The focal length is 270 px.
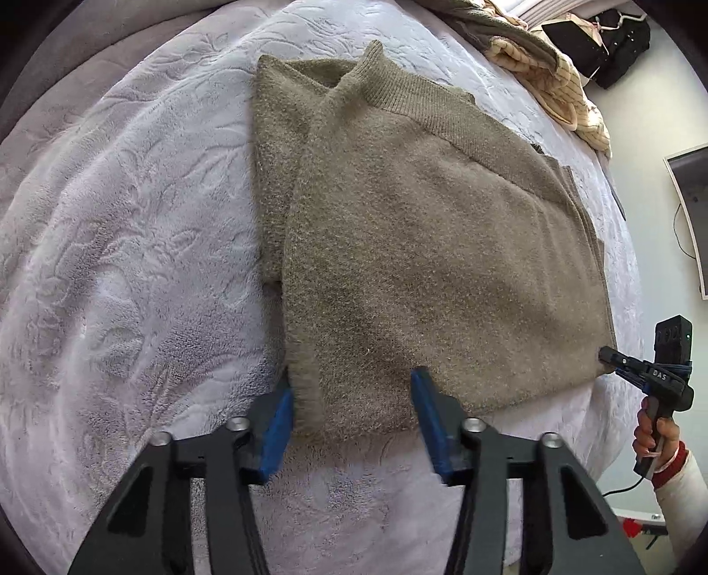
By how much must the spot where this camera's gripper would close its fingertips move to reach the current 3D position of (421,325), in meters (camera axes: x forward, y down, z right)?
(0.012, -0.022, 0.036)

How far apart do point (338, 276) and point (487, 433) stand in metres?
0.089

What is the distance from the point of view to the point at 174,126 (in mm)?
107

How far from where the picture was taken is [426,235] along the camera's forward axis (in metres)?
0.148

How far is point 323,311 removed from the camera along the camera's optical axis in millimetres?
120

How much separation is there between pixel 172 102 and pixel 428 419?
0.215m

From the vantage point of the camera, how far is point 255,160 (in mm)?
127

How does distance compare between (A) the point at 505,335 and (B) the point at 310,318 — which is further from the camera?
(A) the point at 505,335

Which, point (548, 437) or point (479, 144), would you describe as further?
point (479, 144)

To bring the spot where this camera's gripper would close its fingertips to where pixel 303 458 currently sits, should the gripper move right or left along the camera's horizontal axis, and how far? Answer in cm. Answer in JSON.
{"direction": "left", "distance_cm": 2.5}

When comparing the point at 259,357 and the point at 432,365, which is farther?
the point at 432,365

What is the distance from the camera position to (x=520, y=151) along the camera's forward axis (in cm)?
21.5

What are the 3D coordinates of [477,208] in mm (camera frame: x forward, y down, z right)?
(171, -66, 85)

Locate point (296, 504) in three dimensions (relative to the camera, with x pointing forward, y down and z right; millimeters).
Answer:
(109, 103, -30)

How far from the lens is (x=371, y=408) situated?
0.129m

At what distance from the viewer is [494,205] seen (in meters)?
0.181

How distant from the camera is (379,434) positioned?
0.133 metres

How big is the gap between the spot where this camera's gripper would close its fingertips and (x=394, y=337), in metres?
0.026

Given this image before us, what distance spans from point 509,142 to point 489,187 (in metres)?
0.091

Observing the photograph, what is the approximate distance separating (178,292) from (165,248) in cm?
2.3

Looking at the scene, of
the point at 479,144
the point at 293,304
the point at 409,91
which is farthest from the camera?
the point at 479,144

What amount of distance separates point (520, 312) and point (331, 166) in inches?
6.41

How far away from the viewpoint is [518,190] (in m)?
0.204

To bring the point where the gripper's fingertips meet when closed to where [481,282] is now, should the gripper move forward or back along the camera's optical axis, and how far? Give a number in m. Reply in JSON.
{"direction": "forward", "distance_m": 0.030}

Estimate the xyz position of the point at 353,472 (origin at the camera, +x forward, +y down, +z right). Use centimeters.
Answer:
(12.5, 8.9, -0.1)

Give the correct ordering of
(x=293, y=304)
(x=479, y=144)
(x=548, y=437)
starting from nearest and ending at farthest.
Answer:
(x=548, y=437)
(x=293, y=304)
(x=479, y=144)

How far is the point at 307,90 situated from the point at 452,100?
13.5 centimetres
